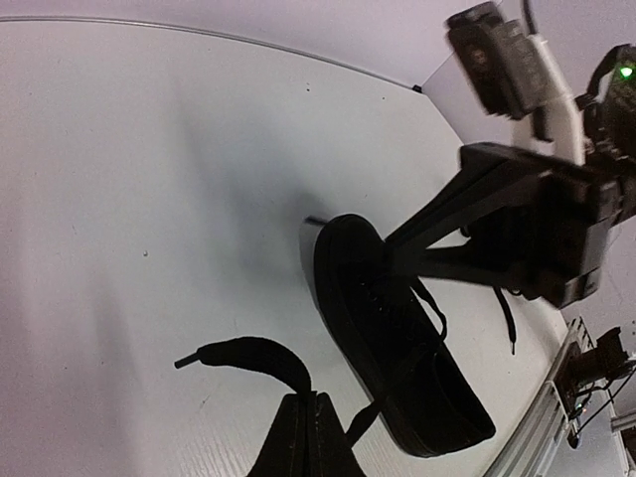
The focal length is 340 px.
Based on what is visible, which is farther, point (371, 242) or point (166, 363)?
point (371, 242)

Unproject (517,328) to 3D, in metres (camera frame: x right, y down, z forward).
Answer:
(0.337, 0.156, 0.464)

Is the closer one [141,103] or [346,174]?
[141,103]

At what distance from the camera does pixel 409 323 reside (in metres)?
0.272

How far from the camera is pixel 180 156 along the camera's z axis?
1.003ft

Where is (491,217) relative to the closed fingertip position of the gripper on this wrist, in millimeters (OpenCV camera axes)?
(96, -60, 68)

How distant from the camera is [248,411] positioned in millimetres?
216

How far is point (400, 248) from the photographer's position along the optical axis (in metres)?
0.152

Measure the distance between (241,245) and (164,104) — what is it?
186mm

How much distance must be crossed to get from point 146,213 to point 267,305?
0.415 ft

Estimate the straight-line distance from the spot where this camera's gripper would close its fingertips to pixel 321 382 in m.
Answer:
0.178

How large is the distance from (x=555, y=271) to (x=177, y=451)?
244 millimetres

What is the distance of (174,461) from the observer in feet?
0.562

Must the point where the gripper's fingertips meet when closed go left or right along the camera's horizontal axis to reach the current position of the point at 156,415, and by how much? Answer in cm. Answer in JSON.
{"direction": "left", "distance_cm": 10.0}

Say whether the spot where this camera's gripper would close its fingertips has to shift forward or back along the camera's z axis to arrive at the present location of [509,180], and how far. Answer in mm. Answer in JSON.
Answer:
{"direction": "forward", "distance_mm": 48}

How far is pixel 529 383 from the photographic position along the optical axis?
410mm

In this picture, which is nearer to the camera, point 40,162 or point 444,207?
point 444,207

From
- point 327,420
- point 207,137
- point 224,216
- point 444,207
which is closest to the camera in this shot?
point 327,420

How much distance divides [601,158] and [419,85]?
0.829 metres

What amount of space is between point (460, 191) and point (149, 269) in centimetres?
21.5

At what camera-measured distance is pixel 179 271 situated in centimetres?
24.7

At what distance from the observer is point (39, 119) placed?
238 mm

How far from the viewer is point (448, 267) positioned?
0.157 meters

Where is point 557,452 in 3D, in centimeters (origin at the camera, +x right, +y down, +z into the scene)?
(38.0, 33.6, 34.3)

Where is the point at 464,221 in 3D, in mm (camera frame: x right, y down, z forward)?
(72, -5, 146)

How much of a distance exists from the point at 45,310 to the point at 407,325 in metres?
0.279

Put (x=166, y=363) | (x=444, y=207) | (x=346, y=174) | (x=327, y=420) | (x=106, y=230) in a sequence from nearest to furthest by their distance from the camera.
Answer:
1. (x=327, y=420)
2. (x=444, y=207)
3. (x=166, y=363)
4. (x=106, y=230)
5. (x=346, y=174)
